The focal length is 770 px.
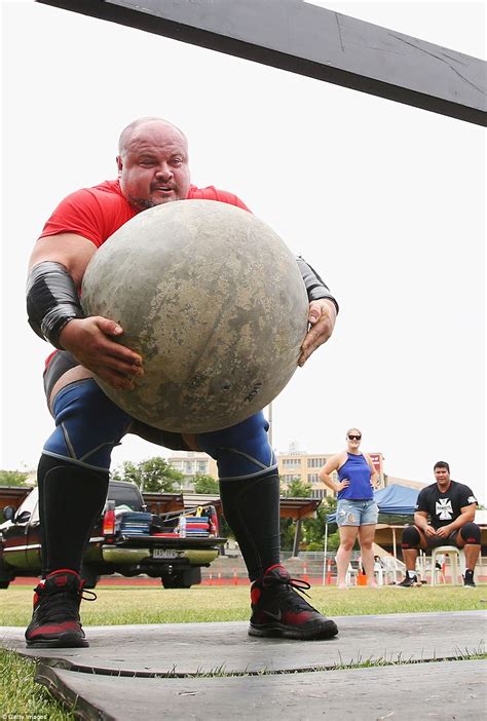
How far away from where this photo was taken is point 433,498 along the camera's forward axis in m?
10.5

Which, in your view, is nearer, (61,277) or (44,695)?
(44,695)

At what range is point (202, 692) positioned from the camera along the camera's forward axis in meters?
1.43

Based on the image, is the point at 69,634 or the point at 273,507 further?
the point at 273,507

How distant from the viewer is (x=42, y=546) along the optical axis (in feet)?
8.87

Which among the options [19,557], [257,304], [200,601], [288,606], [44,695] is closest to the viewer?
[44,695]

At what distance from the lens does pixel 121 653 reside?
2.09 m

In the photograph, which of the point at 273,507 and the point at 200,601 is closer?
the point at 273,507

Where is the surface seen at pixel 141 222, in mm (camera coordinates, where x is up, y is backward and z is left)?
(407, -2266, 301)

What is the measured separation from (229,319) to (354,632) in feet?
4.46

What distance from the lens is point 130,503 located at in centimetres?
1359

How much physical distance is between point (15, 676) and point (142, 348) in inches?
34.9

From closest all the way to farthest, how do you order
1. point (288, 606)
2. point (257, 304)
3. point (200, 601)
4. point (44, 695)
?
point (44, 695) → point (257, 304) → point (288, 606) → point (200, 601)

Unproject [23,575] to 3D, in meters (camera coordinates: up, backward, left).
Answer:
(-3.70, -13.23, 3.79)

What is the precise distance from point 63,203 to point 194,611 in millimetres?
3247

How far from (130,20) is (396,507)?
697 inches

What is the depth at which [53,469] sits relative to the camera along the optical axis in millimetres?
2705

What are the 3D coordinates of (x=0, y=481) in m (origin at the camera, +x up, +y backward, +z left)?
(-11.38, -72.56, 22.90)

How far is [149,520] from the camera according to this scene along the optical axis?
1214 centimetres

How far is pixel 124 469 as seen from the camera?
68.3 meters

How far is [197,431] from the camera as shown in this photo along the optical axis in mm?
2434

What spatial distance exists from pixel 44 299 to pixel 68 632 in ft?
3.41

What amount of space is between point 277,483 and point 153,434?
20.8 inches
